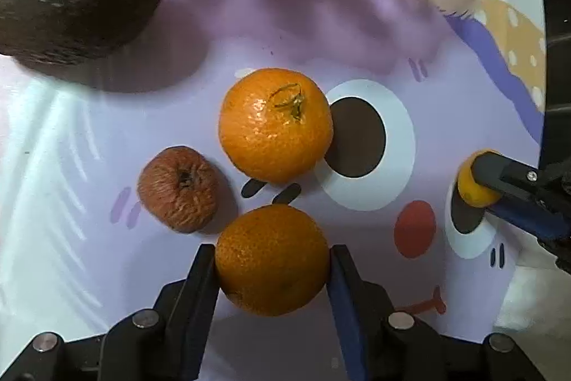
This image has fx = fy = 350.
Which of the image's two halves, right or left, should you print if you want the small rough red-brown fruit at pixel (178, 184) in the print? Answer in JSON. -> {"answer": "left"}
From the camera's view, does putting your hand on the right side of the small rough red-brown fruit at pixel (178, 184) and pushing move the small rough red-brown fruit at pixel (178, 184) toward the small orange at pixel (274, 128)? Answer in JSON. -> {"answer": "no"}
